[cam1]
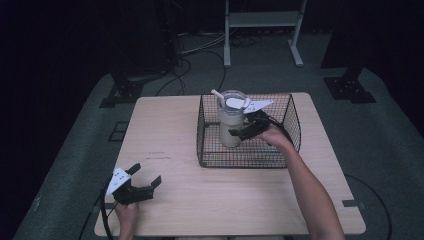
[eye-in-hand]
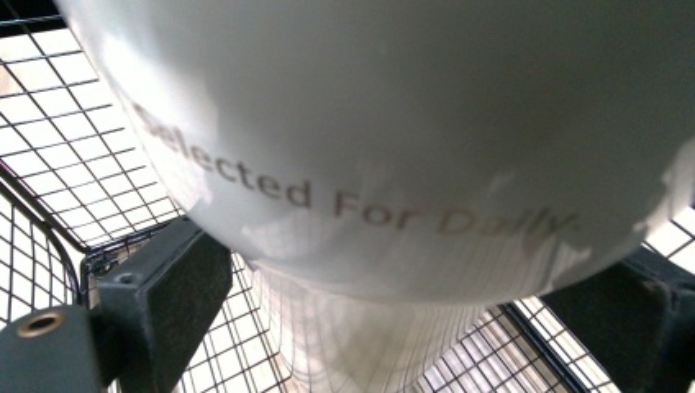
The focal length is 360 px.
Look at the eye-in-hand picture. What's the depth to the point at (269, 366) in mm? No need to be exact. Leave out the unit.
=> 176
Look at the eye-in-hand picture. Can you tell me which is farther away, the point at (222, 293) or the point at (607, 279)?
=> point at (222, 293)
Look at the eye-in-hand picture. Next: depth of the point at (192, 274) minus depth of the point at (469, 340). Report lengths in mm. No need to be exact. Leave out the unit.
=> -116
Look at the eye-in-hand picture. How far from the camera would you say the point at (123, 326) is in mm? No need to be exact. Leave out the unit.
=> 60
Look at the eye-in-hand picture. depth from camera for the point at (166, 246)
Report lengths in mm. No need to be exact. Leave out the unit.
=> 72
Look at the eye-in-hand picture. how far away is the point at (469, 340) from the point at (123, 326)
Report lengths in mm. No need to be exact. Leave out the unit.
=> 174
